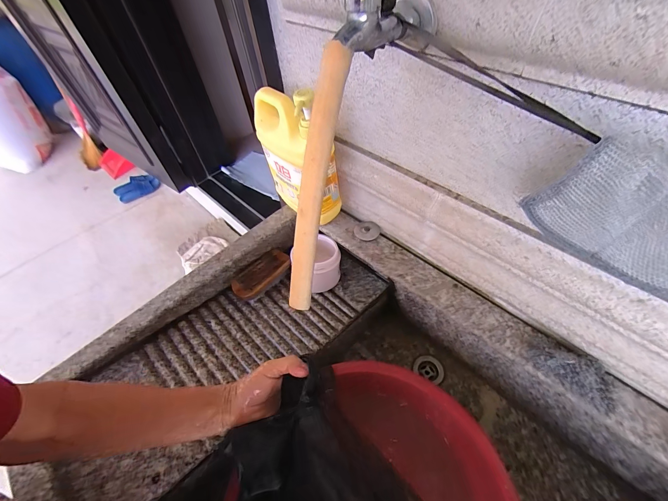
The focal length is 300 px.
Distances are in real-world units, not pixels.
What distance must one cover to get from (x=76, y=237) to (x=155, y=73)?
1097mm

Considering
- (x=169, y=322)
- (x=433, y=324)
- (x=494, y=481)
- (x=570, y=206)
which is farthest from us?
(x=433, y=324)

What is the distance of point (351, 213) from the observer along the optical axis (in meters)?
0.59

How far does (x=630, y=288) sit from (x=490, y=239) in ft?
0.46

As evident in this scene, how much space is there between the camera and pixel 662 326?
297 mm

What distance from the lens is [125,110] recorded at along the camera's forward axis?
1.14 m

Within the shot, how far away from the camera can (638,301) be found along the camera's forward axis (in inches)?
11.96

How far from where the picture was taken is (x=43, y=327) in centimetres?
137.1

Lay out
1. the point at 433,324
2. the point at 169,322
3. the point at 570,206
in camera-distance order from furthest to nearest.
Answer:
the point at 433,324
the point at 169,322
the point at 570,206

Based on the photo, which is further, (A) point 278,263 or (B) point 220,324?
(A) point 278,263

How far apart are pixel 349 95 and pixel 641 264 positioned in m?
0.37

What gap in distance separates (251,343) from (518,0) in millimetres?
534

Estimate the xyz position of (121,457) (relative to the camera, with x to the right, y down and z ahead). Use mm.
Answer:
(-280, 273, 392)

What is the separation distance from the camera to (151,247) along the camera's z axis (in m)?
1.60

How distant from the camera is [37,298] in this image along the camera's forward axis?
1.46m

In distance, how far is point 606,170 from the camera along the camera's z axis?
207mm

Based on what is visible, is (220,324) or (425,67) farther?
(220,324)

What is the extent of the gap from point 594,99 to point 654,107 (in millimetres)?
39

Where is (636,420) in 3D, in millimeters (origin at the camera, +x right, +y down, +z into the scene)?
(357, 201, 352)

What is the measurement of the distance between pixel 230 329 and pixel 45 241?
6.122 ft

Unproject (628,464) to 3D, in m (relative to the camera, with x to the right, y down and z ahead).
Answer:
(0.439, 0.320, 0.444)

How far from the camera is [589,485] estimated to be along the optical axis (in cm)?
47.7

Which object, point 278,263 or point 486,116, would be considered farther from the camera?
point 278,263
